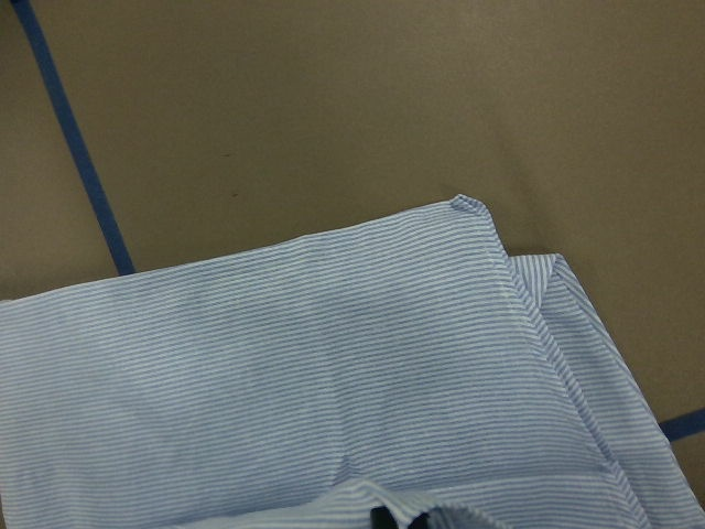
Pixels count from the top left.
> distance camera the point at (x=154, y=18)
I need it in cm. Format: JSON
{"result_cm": 27}
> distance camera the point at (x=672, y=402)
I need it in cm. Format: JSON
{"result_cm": 23}
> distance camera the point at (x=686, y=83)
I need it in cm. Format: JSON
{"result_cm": 23}
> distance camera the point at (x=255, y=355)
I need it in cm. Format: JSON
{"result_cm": 25}
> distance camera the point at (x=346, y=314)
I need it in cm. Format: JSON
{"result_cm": 24}
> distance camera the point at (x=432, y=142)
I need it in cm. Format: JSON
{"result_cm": 25}
